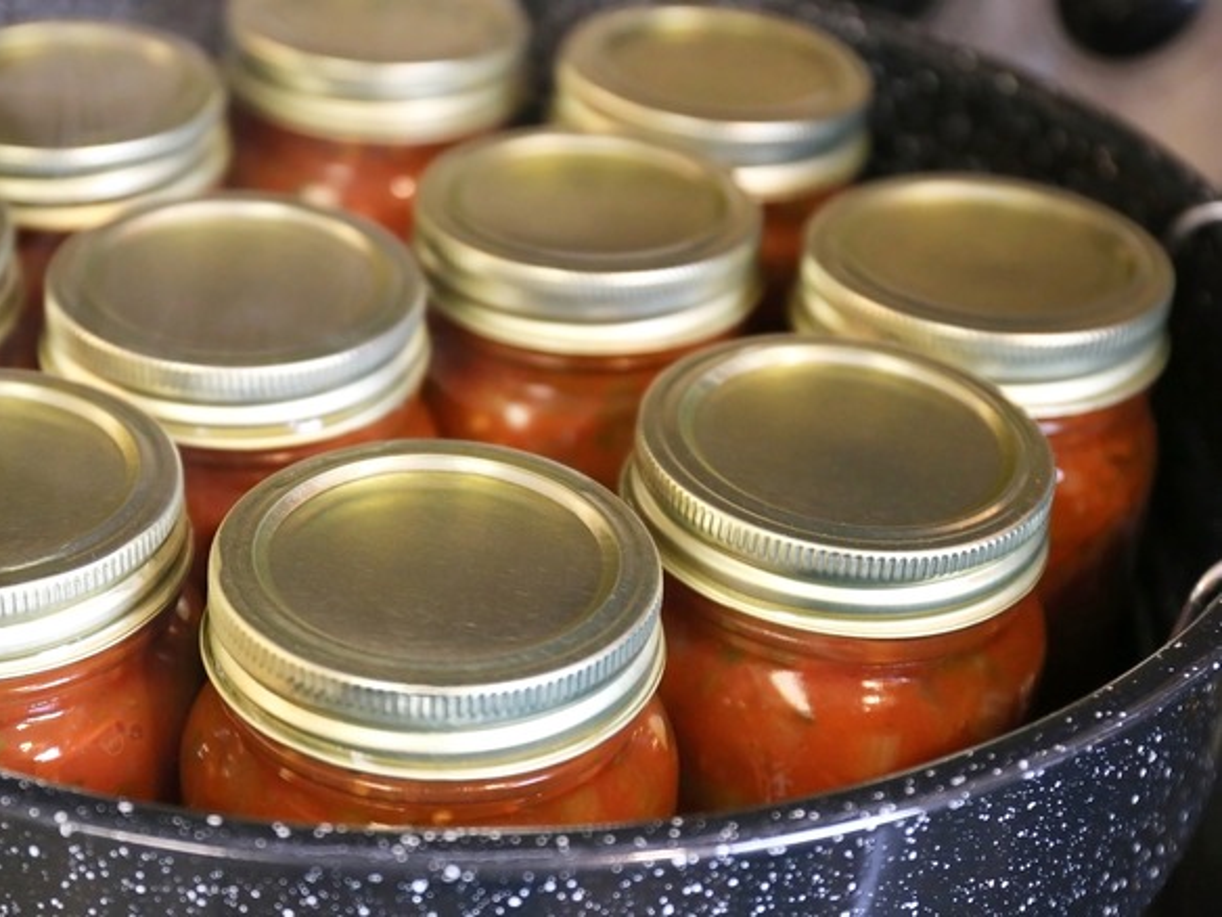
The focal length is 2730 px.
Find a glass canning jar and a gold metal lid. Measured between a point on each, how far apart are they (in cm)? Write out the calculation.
Glass canning jar: at (1028, 342), depth ≈ 51.4 cm
Gold metal lid: at (434, 612), depth ≈ 43.9 cm
Gap across the image ≈ 12.2 cm
Depth gap = 51.4 − 43.9 = 7.5 cm
Total distance = √(gap across the image² + depth gap²) = √(12.2² + 7.5²) = 14.3 cm
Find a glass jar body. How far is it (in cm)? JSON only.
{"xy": [406, 802], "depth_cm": 43.0}
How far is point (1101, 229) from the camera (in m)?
0.559
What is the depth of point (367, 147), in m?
0.609
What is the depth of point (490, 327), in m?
0.535
